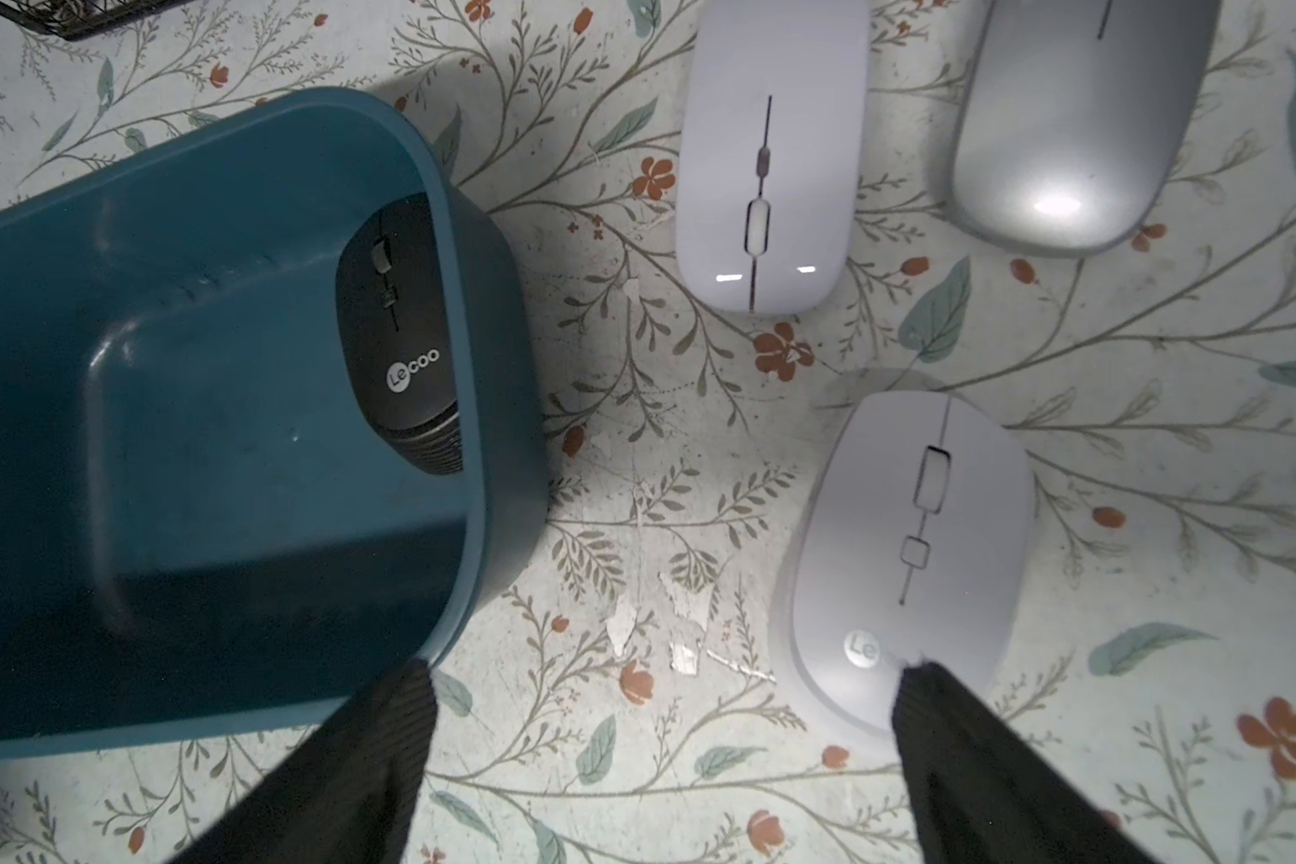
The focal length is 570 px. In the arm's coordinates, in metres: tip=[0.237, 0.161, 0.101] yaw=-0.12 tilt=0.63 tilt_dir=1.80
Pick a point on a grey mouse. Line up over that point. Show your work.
Grey mouse: at (1106, 6)
Where the gripper would land: (744, 569)
Error right in the picture ~ 0.104 m
Error up in the picture ~ 0.153 m
Picture right, in the arm's axes = (cos(yaw), sin(yaw)) = (cos(-0.12), sin(-0.12)) = (0.993, -0.120)
Picture up, in the arm's axes = (-sin(yaw), cos(yaw)) = (0.120, 0.993)
Move = error right * picture right + error up * picture up = 0.104 * (0.993, -0.120) + 0.153 * (0.120, 0.993) = (0.122, 0.139) m
Target = tip + move = (0.237, 0.161) + (0.122, 0.139) = (0.359, 0.300) m
Length of the move = sqrt(0.122**2 + 0.139**2) = 0.185 m
Lined up before the move (within 0.02 m)? 0.185 >= 0.02, so no
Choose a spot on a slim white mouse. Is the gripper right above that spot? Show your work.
Slim white mouse: at (780, 51)
Where the gripper would land: (744, 569)
Error right in the picture ~ 0.015 m
Error up in the picture ~ 0.156 m
Picture right, in the arm's axes = (cos(yaw), sin(yaw)) = (cos(-0.12), sin(-0.12)) = (0.993, -0.120)
Picture up, in the arm's axes = (-sin(yaw), cos(yaw)) = (0.120, 0.993)
Move = error right * picture right + error up * picture up = 0.015 * (0.993, -0.120) + 0.156 * (0.120, 0.993) = (0.034, 0.153) m
Target = tip + move = (0.237, 0.161) + (0.034, 0.153) = (0.271, 0.314) m
Length of the move = sqrt(0.034**2 + 0.153**2) = 0.157 m
Lined up (within 0.02 m)? 0.157 >= 0.02, so no
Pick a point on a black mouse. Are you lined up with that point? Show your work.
Black mouse: at (388, 272)
Where the gripper would land: (744, 569)
Error right in the picture ~ -0.119 m
Error up in the picture ~ 0.093 m
Picture right, in the arm's axes = (cos(yaw), sin(yaw)) = (cos(-0.12), sin(-0.12)) = (0.993, -0.120)
Picture up, in the arm's axes = (-sin(yaw), cos(yaw)) = (0.120, 0.993)
Move = error right * picture right + error up * picture up = -0.119 * (0.993, -0.120) + 0.093 * (0.120, 0.993) = (-0.107, 0.107) m
Target = tip + move = (0.237, 0.161) + (-0.107, 0.107) = (0.130, 0.268) m
Length of the move = sqrt((-0.107)**2 + 0.107**2) = 0.151 m
Lined up (within 0.02 m)? 0.151 >= 0.02, so no
